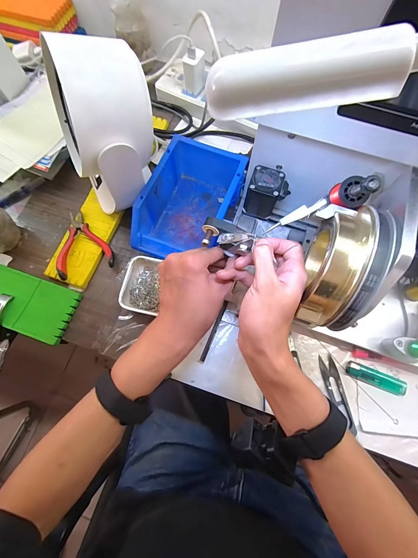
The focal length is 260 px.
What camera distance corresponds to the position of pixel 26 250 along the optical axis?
0.43 metres

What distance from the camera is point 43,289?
0.40 m

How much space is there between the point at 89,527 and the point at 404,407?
59.3cm

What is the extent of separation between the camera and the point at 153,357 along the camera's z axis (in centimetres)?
26.5

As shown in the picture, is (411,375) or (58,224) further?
(58,224)

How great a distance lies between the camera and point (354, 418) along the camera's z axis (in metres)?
0.35

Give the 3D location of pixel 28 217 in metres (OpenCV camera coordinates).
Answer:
(-0.315, -0.108, 0.455)

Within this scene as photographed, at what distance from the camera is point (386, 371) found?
14.69 inches

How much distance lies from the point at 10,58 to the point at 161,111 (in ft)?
0.82

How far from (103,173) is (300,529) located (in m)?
0.58

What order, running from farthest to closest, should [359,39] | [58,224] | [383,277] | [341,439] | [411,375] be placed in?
[58,224]
[411,375]
[341,439]
[383,277]
[359,39]

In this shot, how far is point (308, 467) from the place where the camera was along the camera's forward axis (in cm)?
24.7

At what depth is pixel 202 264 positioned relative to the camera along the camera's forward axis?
268 mm

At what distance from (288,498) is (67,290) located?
18.82 inches

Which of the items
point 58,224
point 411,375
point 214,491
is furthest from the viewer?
point 58,224

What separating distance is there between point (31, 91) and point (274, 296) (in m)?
0.57

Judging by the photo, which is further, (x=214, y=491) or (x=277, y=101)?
(x=214, y=491)

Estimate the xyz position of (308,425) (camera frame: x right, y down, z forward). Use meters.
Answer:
(0.089, 0.132, 0.236)

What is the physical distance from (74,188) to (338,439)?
1.696 ft

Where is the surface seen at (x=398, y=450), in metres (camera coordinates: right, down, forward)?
(0.247, 0.223, 0.340)

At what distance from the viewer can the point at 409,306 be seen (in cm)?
39.0

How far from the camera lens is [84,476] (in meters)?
0.27

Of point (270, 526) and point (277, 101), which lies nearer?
point (277, 101)
